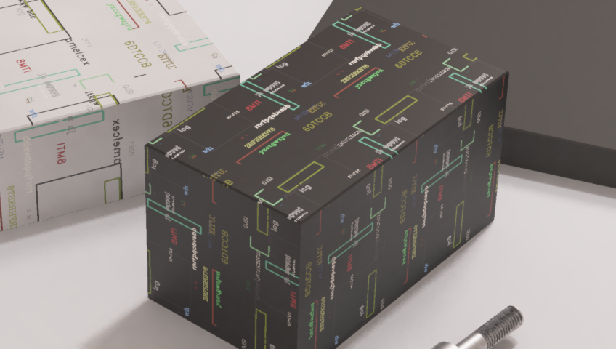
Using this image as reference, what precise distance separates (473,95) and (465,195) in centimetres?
5.2

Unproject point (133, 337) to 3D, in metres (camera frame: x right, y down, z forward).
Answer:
(-0.073, 0.068, 0.852)

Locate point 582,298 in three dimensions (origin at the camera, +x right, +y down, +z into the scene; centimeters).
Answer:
(11.8, 5.3, 88.1)

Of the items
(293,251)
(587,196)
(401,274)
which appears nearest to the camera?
(293,251)

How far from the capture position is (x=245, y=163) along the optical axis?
815mm

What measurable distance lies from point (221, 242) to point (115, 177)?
11.3cm

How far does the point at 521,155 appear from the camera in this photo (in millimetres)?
953

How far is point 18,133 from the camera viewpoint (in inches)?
34.71

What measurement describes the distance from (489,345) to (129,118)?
0.629 feet

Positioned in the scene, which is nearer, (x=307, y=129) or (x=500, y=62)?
(x=307, y=129)

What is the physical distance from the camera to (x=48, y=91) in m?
0.90

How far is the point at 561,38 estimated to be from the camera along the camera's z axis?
1.01 metres

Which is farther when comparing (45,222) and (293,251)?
(45,222)

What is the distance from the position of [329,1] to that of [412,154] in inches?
10.07

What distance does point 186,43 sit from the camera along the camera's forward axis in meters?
0.94

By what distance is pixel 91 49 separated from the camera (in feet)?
3.06

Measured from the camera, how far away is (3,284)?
34.55 inches

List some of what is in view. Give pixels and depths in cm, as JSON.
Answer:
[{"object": "box", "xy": [323, 185], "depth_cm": 80.5}]
